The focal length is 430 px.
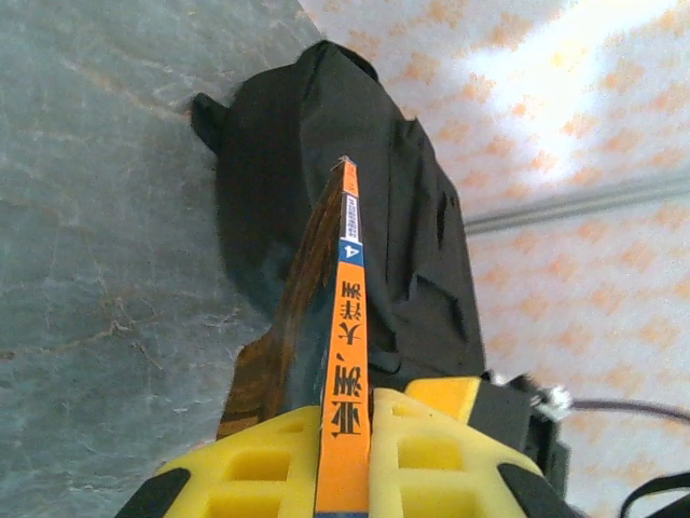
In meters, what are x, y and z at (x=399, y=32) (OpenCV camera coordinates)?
(0.081, -0.308, 0.572)

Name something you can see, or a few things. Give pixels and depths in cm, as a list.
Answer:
- bag (323, 162): 35.5 cm

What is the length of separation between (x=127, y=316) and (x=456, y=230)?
1.319 ft

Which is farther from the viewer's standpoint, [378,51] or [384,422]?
[378,51]

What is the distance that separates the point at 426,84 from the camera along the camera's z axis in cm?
64.4

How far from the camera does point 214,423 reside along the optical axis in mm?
315

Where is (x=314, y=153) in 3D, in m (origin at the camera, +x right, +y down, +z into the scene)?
(-0.021, -0.086, 0.345)

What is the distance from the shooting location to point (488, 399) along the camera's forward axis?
0.225 m

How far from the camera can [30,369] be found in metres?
0.220

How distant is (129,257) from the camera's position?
0.279 m

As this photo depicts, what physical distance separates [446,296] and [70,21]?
0.418 metres

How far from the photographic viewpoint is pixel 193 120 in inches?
13.63

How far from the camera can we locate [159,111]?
319mm

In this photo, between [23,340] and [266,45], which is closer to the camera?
[23,340]

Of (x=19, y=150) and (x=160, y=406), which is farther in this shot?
(x=160, y=406)

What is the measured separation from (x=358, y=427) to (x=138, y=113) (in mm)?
306

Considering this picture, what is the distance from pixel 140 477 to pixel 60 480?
48mm

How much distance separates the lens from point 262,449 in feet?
0.227
